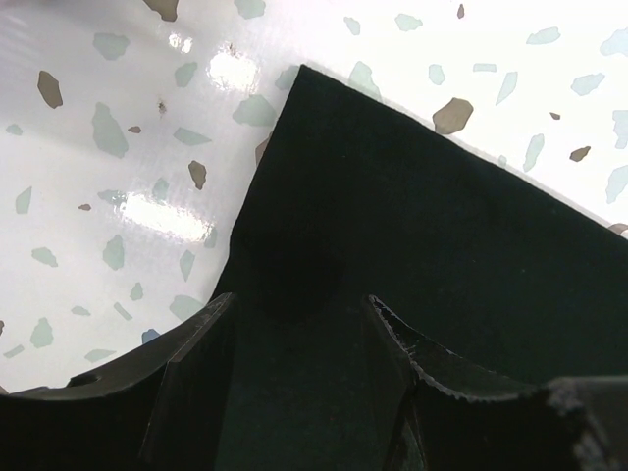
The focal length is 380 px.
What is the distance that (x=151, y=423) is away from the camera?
0.07 m

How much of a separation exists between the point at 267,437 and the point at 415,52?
0.21m

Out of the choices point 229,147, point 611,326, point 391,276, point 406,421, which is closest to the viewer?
point 406,421

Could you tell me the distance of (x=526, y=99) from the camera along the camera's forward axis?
0.17 meters

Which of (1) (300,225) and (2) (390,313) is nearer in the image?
(2) (390,313)

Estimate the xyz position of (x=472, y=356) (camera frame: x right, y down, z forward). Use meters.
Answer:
(0.084, 0.065, 0.210)

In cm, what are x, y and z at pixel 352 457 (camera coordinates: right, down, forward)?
(1.9, 12.7, 22.0)

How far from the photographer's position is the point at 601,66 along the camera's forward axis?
0.17 metres

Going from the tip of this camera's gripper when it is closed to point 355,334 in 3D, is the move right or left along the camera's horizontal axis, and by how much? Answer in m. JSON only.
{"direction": "right", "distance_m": 0.026}

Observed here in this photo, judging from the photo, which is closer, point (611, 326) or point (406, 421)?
point (406, 421)

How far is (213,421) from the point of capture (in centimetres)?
11.1

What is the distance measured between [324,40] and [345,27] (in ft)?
0.03

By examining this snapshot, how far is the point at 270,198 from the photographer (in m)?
0.17

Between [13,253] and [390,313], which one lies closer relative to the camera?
[390,313]

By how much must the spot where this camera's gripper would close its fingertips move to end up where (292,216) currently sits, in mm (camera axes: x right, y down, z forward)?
(-4, -35, 29)

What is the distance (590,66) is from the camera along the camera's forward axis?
0.17 m

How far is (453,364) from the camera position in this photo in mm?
81

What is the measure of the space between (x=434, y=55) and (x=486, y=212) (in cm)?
7.6

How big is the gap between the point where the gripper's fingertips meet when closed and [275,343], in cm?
5.8

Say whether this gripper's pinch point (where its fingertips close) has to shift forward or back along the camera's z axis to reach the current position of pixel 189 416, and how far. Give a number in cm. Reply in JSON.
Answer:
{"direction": "back", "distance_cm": 5.8}

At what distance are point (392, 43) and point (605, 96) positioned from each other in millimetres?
104

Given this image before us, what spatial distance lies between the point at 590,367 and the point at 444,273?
113 millimetres

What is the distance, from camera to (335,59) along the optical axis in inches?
6.28

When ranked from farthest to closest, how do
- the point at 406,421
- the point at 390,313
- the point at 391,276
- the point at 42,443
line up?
1. the point at 391,276
2. the point at 390,313
3. the point at 406,421
4. the point at 42,443

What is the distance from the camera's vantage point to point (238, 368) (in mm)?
197

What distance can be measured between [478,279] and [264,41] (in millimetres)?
151

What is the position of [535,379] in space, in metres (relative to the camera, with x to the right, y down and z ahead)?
(0.124, 0.081, 0.218)
